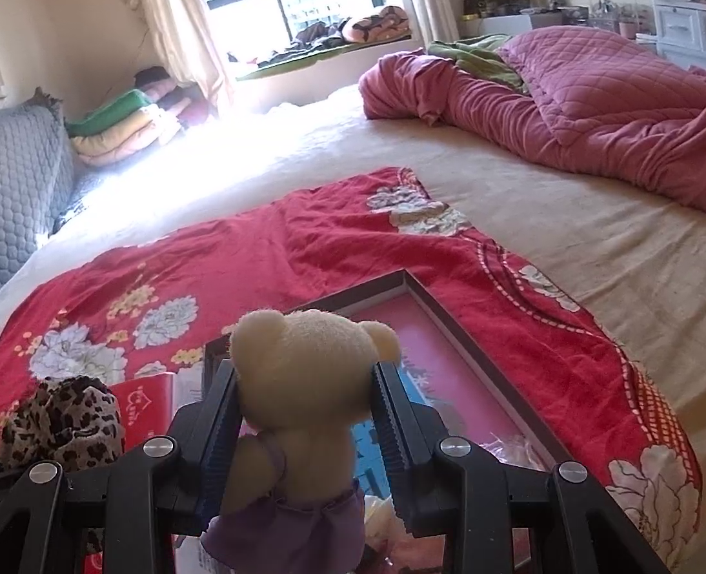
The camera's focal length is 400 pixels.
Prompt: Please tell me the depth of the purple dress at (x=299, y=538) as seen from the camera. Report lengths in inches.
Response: 4.0 inches

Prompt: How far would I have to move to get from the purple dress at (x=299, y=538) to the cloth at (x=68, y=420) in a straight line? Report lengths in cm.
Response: 9.9 centimetres

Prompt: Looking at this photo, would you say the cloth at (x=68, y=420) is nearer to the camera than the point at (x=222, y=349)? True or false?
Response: true

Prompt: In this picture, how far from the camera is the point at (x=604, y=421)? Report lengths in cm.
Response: 23.6 centimetres

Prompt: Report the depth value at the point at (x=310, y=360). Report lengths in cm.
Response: 10.7 centimetres

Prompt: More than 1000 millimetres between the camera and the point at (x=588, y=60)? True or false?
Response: false

